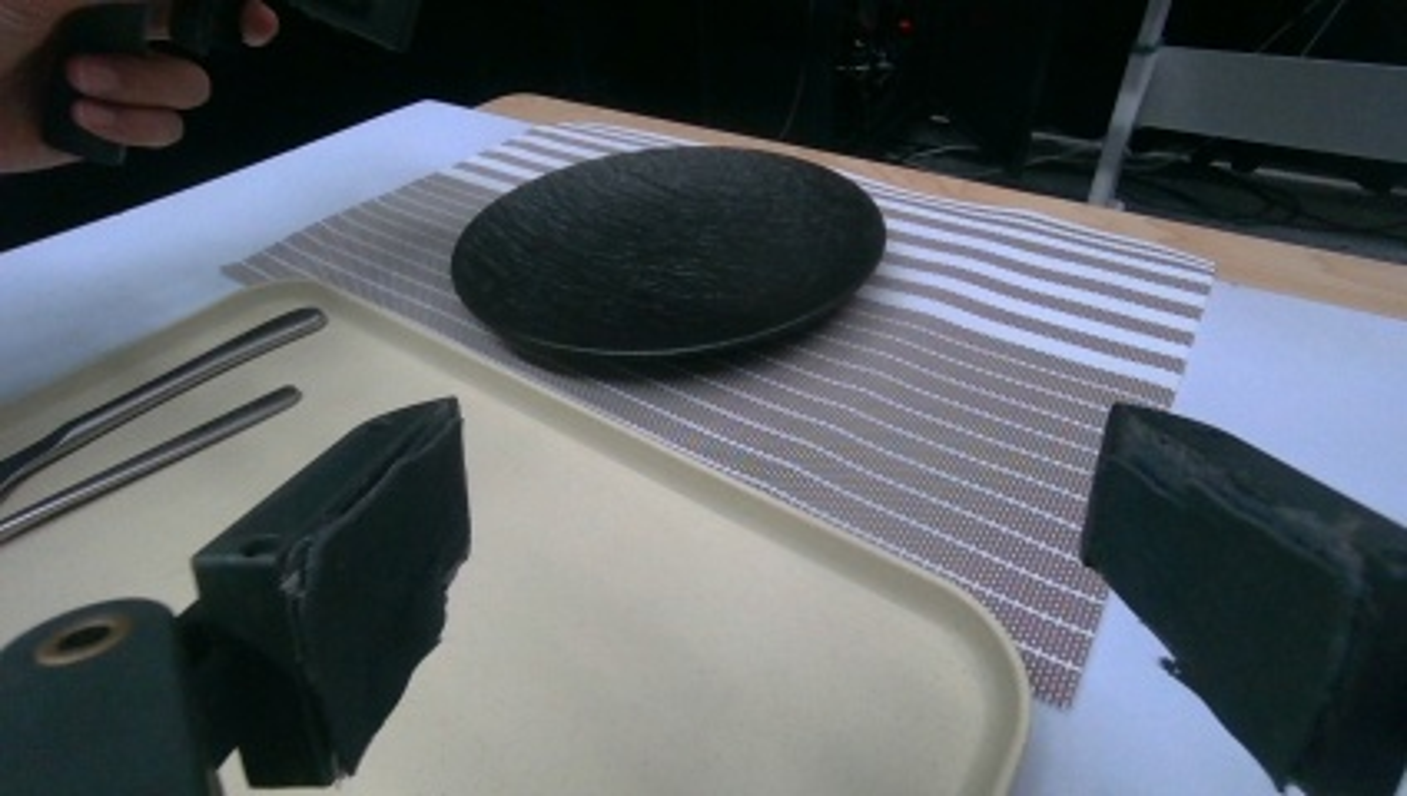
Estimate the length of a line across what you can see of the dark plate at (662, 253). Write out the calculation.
True size: about 20.2 cm
Opposite edges: (452, 272), (885, 233)
Apparent size = sqrt((885 - 452)^2 + (272 - 233)^2) = 435 px
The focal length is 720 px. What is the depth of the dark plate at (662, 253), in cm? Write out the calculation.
Distance from the camera = focal length * true size / apparent size = 720 * 20.2 / 435 = 33.4 cm
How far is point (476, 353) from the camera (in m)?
0.322
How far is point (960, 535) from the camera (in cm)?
22.8
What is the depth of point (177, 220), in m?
0.456
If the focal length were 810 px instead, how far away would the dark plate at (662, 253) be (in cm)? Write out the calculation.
Distance from the camera = focal length * true size / apparent size = 810 * 20.2 / 435 = 37.6 cm
